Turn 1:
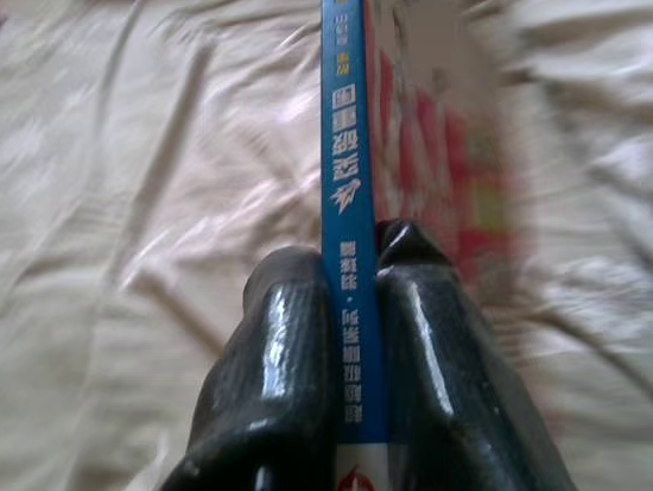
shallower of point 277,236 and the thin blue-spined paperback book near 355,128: the thin blue-spined paperback book near 355,128
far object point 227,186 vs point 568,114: point 227,186
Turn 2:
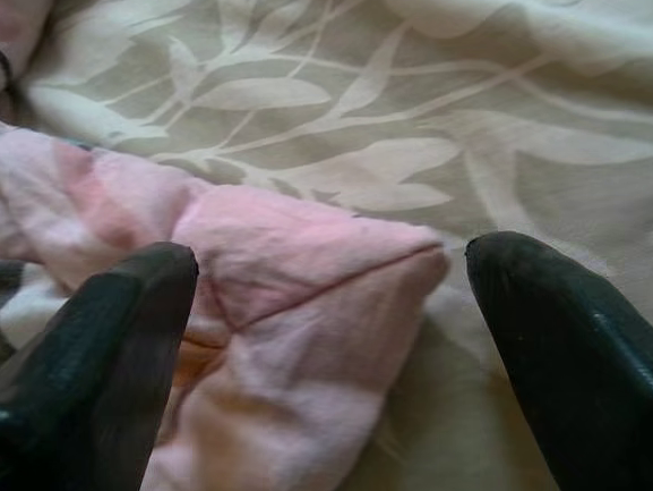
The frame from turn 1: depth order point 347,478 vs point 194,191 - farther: point 194,191
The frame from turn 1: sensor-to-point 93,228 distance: 0.488 m
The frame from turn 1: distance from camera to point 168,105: 0.610 m
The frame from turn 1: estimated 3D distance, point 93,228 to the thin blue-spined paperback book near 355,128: 0.466 m
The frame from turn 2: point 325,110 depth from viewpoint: 0.143 m
